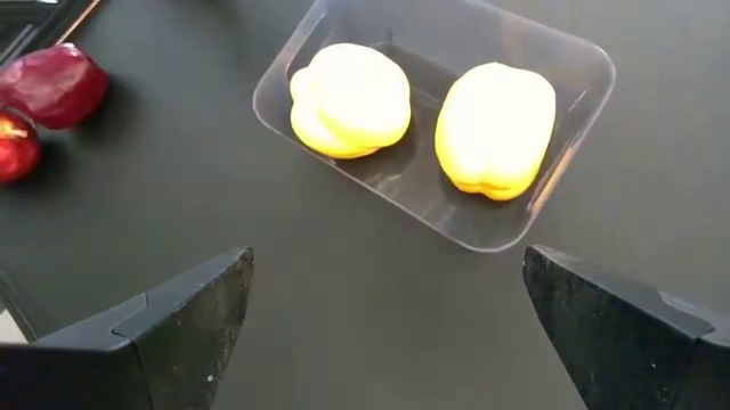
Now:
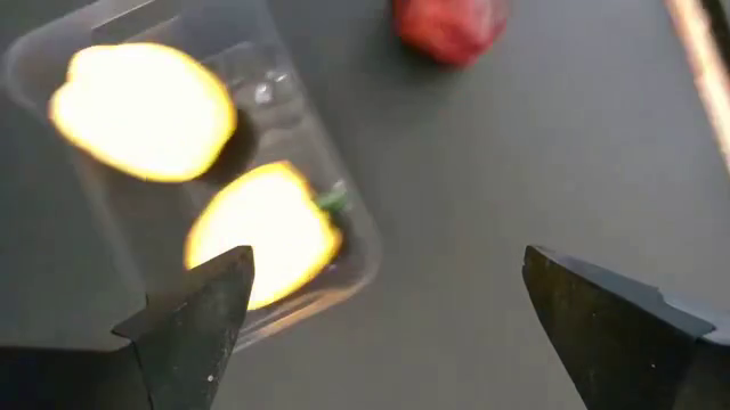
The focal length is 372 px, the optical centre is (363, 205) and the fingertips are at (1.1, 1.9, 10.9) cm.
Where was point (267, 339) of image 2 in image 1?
[542, 211]
